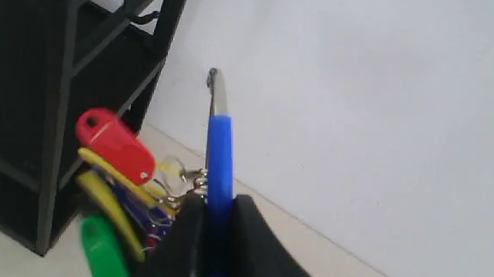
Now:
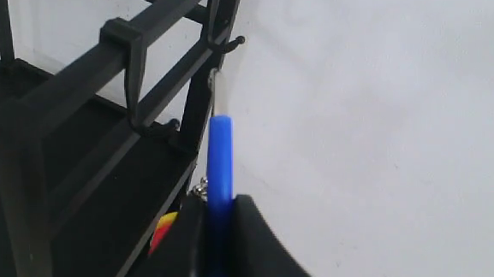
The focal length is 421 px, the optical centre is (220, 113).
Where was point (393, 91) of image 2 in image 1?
[320, 17]
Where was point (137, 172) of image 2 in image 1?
[116, 63]
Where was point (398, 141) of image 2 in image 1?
[320, 58]
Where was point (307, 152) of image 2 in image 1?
[253, 62]
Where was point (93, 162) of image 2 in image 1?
[97, 35]
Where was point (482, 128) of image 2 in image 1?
[378, 52]
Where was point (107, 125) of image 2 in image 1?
[91, 23]
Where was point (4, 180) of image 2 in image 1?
[52, 30]
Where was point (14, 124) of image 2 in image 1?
out of view
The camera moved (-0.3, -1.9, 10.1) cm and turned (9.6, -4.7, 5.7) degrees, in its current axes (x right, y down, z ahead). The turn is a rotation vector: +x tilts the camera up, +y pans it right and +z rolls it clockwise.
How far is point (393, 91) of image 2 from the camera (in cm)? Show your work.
Match in image 1: (320, 17)
Lens distortion: small
Corrected for the turn = (320, 17) rotated by (-9.6, 4.7, -5.7) degrees = (348, 77)
Parallax in x = 348 − 393 = -45 px
Pixels from centre = 348 − 220 = 128 px
Depth = (focal length × move right − pixels from centre × move ahead) / parallax = (421 × (-0.3) − 128 × 10.1) / (-45) = (-126.3 − 1292.8) / (-45) = -1419.1 / (-45) = 31.5 cm
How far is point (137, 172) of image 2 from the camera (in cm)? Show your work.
Match in image 1: (116, 63)
Lens distortion: small
Corrected for the turn = (116, 63) rotated by (-9.6, 4.7, -5.7) degrees = (151, 143)
Parallax in y = 143 − 172 = -29 px
Pixels from centre = 143 − 113 = 30 px
Depth = (focal length × move down − pixels from centre × move ahead) / parallax = (421 × (-1.9) − 30 × 10.1) / (-29) = (-799.9 − 303) / (-29) = -1102.9 / (-29) = 38.0 cm
